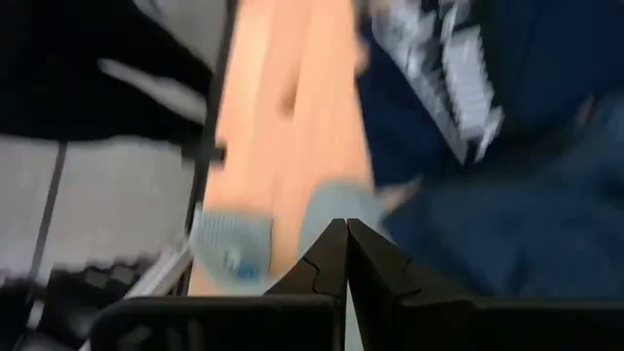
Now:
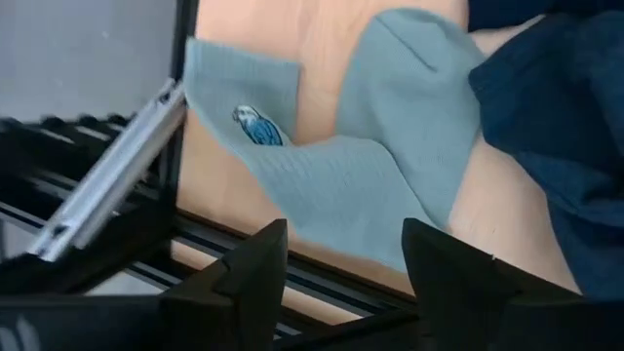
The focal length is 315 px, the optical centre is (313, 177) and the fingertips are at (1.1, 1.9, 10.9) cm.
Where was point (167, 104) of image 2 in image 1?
[180, 253]
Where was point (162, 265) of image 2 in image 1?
out of view
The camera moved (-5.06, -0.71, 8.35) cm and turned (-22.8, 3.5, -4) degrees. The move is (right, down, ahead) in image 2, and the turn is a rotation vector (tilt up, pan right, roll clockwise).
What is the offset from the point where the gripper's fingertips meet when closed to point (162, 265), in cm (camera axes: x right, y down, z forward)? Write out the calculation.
Same point in image 1: out of view, so can't triangulate
Depth by eye: about 29.8 cm
Right of the camera: about -14.4 cm
Down from the camera: about 8.5 cm
Offset = (right, down, depth) - fingertips = (-14.4, 8.5, 29.8) - (1.1, 1.9, 10.9) = (-15.5, 6.6, 18.9) cm
Between the fingers? no
